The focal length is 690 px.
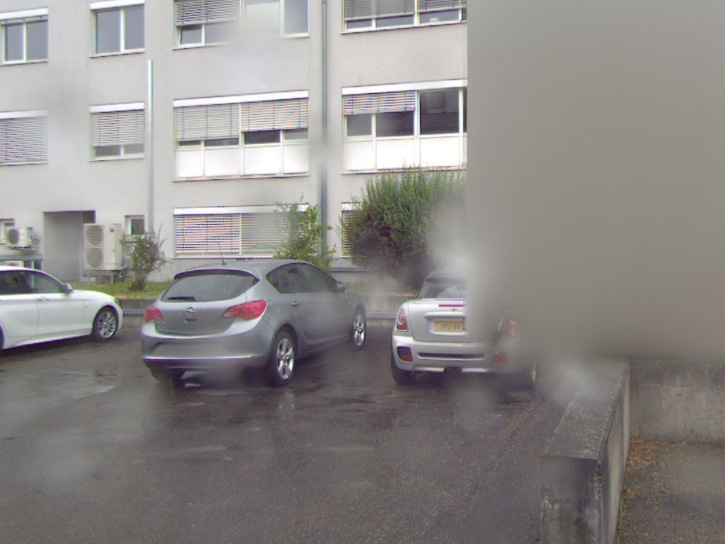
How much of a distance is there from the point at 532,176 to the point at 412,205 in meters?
5.38

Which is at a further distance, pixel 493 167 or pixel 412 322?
pixel 493 167

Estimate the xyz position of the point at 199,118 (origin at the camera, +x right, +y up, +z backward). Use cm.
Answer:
(-474, 430, -2022)

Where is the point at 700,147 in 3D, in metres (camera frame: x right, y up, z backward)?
(8.19, 2.90, -16.24)

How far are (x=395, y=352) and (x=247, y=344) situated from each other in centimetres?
171

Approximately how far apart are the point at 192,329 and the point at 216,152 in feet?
42.5

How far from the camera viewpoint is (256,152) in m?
19.8

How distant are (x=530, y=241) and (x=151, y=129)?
11.5 meters

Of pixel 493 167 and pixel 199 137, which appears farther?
pixel 199 137

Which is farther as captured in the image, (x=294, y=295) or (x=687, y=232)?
(x=687, y=232)

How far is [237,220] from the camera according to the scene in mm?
20002

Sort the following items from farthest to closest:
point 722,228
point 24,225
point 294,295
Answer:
point 24,225
point 722,228
point 294,295

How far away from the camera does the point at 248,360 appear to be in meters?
8.06

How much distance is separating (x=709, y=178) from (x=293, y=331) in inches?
478

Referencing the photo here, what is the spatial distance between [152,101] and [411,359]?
15438 mm

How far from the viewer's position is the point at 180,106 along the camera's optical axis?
66.8ft

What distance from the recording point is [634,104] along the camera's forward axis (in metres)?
16.6

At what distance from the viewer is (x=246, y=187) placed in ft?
64.9

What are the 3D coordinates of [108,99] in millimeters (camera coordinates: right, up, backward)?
(-7666, 5024, -21020)

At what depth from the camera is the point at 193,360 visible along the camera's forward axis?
312 inches

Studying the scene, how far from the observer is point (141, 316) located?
810 cm

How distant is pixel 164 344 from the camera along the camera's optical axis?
8138 millimetres

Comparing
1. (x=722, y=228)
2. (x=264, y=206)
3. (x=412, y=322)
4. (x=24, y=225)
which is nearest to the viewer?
(x=412, y=322)
